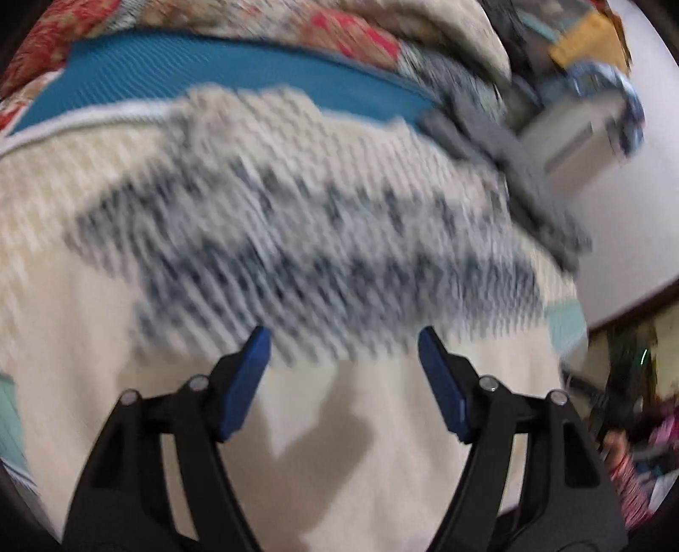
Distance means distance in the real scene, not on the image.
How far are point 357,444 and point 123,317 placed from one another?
196 millimetres

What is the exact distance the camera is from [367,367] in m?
0.20

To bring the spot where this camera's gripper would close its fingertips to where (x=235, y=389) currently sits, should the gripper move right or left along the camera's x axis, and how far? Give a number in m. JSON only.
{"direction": "left", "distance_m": 0.035}

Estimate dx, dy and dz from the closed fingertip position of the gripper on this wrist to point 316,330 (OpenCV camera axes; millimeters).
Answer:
(-20, 12, 65)

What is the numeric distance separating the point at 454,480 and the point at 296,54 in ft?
2.39

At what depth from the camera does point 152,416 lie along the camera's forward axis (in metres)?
0.06

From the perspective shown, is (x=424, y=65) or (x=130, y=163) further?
(x=424, y=65)

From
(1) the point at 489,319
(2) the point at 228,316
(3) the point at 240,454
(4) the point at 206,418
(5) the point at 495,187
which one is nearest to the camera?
(4) the point at 206,418

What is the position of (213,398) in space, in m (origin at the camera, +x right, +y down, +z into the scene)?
(-0.041, 0.040, 0.068)

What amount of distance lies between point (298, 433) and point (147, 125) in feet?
1.16

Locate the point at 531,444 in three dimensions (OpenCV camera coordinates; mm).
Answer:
(65, 60, 56)

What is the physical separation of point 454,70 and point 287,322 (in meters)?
0.85

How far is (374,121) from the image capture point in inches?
15.30

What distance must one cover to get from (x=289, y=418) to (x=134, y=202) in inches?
8.66

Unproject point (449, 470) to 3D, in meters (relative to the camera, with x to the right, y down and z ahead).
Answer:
(0.097, 0.184, 0.172)

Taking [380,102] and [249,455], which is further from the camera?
[380,102]

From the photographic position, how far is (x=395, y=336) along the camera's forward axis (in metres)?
0.22

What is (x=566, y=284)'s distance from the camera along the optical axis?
0.45 m

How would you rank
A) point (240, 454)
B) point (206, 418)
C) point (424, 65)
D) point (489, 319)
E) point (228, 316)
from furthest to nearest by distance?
point (424, 65), point (489, 319), point (228, 316), point (240, 454), point (206, 418)

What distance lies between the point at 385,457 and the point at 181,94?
474 mm

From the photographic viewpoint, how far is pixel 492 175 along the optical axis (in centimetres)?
40.6

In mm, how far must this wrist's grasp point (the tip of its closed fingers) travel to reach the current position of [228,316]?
91

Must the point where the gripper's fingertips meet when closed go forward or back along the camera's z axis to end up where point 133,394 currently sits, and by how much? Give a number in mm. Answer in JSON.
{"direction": "back", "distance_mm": 71}

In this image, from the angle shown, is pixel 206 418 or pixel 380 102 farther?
pixel 380 102

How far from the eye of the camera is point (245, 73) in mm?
321

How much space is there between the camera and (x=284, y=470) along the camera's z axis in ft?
0.45

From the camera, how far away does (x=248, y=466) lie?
0.424 ft
